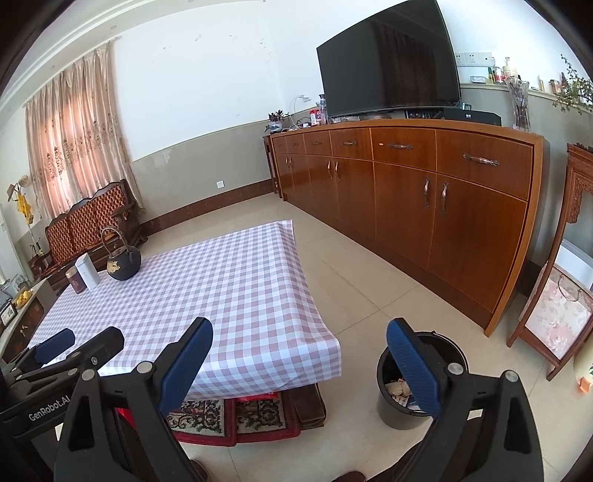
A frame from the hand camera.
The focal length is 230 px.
[INFO] camera proximity the surface at <192, 237> vs the surface at <265, 387>: the surface at <265, 387>
[INFO] d(the surface at <192, 237>, the surface at <247, 251>): 177.5cm
[INFO] farther from camera (the surface at <296, 206> vs the surface at <480, 206>): the surface at <296, 206>
[INFO] the surface at <115, 155> depth: 189.2cm
[INFO] the surface at <414, 228> camera depth: 93.1cm
[INFO] the surface at <115, 155> → the surface at <296, 206> length: 235.8cm
